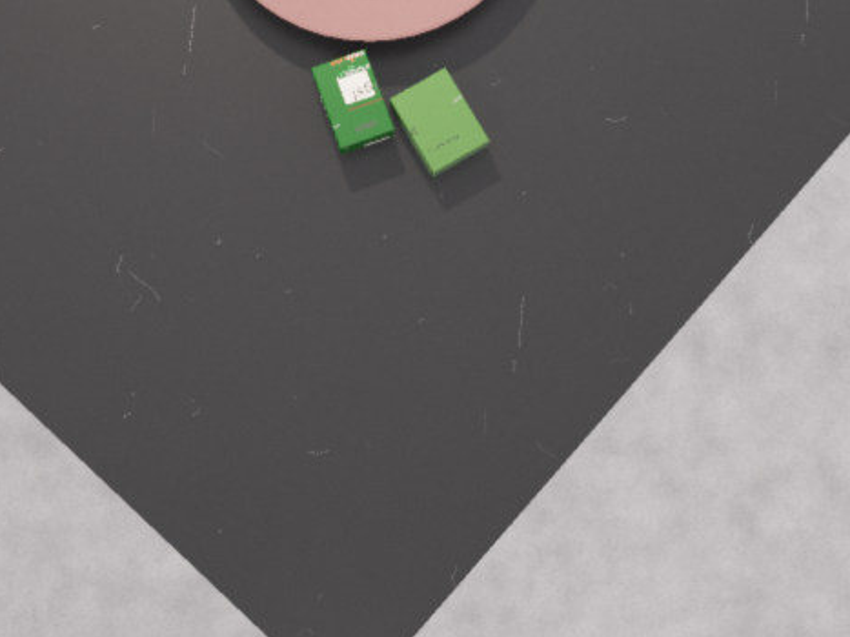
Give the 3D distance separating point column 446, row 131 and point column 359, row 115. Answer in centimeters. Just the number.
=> 7
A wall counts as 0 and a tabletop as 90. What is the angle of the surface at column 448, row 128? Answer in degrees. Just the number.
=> 90
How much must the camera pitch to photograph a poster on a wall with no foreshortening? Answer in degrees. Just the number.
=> 86
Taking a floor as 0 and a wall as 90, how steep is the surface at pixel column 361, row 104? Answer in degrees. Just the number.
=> 0
